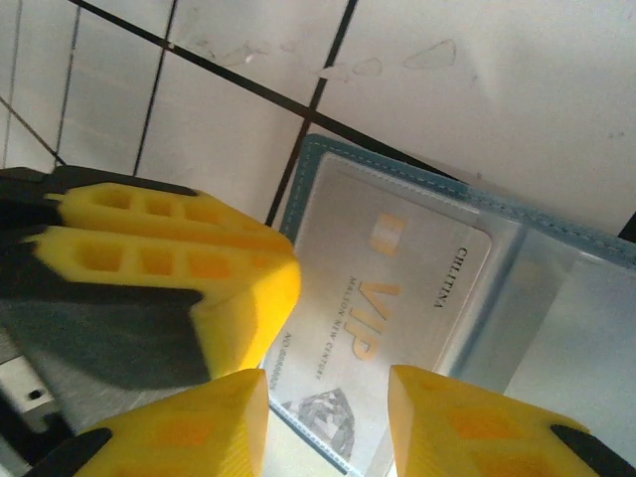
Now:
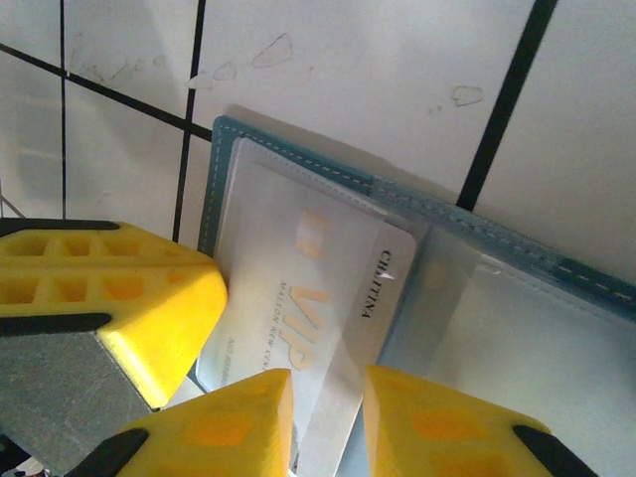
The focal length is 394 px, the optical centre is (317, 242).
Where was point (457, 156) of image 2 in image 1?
[635, 184]
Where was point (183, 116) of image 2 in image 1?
[306, 104]
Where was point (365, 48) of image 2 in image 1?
[545, 65]
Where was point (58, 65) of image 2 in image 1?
[161, 35]
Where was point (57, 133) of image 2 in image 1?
[142, 101]
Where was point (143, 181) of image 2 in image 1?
[240, 161]
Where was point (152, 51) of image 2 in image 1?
[282, 35]
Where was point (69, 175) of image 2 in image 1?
[146, 144]
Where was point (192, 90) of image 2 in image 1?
[323, 80]
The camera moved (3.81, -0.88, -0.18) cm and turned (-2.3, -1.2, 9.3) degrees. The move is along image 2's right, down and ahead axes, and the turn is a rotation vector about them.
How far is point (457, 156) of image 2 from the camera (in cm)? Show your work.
Match in image 1: (635, 184)
Lens distortion: small
Without the rotation = (635, 184) rotated by (2.3, 1.2, -9.3) degrees = (637, 114)
Shift in x = 637 − 457 = 180 px
Pixels from centre = 637 − 317 = 320 px
Depth = (focal length × move right − pixels from centre × move ahead) / shift = (394 × 3.81 − 320 × (-0.18)) / 180 = (1501.14 − (-57.6)) / 180 = 1558.74 / 180 = 8.7 cm
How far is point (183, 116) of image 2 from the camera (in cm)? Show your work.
Match in image 1: (306, 104)
Lens distortion: small
Without the rotation = (306, 104) rotated by (2.3, 1.2, -9.3) degrees = (290, 89)
Shift in x = 290 − 183 = 107 px
Pixels from centre = 290 − 317 = -27 px
Depth = (focal length × move right − pixels from centre × move ahead) / shift = (394 × 3.81 − (-27) × (-0.18)) / 107 = (1501.14 − 4.86) / 107 = 1496.28 / 107 = 14.0 cm
